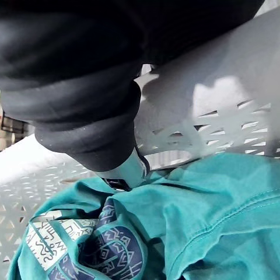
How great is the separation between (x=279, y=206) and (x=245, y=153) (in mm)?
36

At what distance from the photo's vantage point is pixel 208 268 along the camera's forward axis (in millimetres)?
117

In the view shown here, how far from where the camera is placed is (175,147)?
109 mm

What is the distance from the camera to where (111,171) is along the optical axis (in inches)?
3.41

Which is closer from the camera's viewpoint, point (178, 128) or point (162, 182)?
point (178, 128)

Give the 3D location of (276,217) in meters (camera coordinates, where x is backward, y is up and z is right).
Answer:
(-0.100, -0.043, 0.075)

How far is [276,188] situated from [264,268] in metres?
0.049

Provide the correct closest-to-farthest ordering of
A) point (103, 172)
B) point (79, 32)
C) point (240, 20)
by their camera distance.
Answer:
1. point (79, 32)
2. point (240, 20)
3. point (103, 172)

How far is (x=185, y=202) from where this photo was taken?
0.122 meters

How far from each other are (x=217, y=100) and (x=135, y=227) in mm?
106

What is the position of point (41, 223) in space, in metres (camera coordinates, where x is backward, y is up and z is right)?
(-0.141, -0.070, -0.082)

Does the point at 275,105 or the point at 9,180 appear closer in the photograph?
the point at 275,105

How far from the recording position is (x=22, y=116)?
0.059 metres

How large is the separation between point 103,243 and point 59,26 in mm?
133

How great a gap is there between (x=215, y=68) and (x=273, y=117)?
43 mm

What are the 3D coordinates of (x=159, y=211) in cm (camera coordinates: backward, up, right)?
(-13.1, -5.3, 1.4)

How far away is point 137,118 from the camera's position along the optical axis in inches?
3.40

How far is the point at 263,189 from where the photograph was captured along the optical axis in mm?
107

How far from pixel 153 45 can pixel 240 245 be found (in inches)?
4.94

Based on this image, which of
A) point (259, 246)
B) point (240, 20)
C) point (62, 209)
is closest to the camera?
point (240, 20)

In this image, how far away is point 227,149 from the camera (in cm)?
11.8

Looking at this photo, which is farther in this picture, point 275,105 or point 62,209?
point 62,209

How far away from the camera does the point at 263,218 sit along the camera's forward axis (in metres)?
0.102
